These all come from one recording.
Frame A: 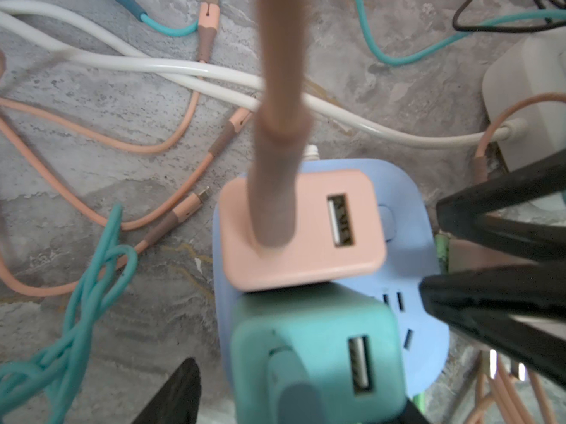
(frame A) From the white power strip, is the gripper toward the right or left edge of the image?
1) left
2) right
1)
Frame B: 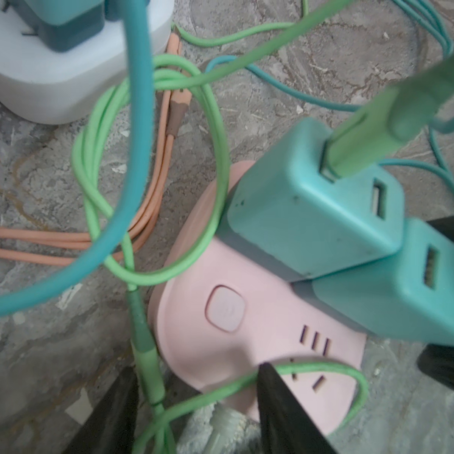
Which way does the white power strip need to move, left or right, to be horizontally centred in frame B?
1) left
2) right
2)
